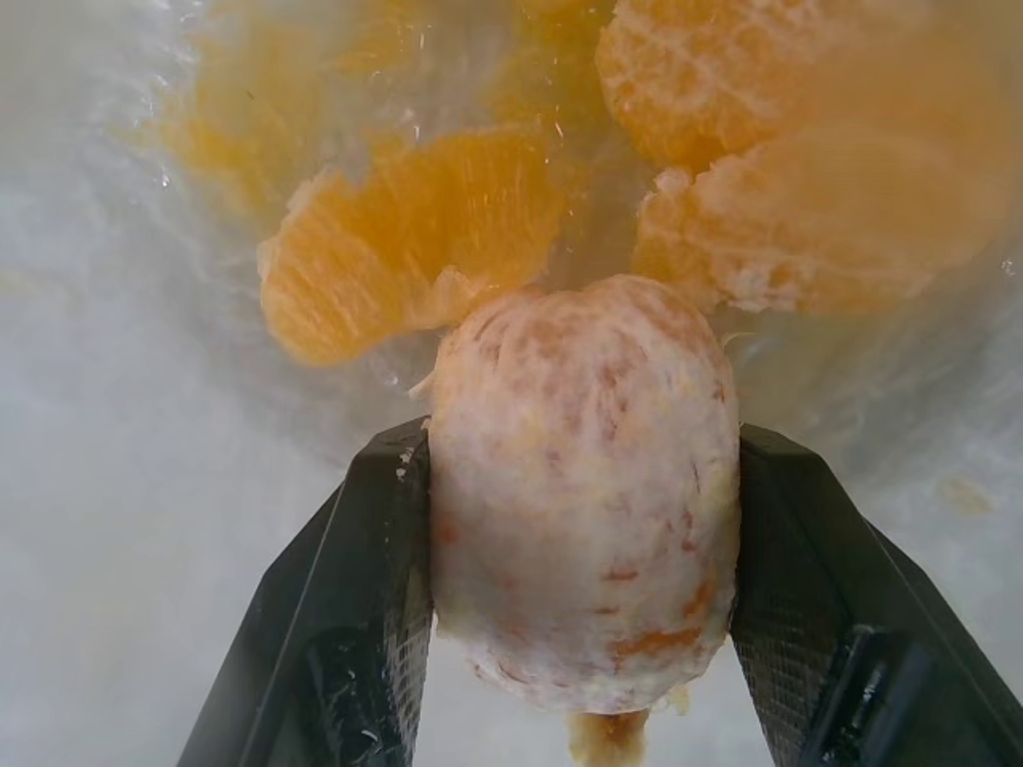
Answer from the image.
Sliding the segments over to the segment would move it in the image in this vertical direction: down.
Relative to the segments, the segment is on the right in the image.
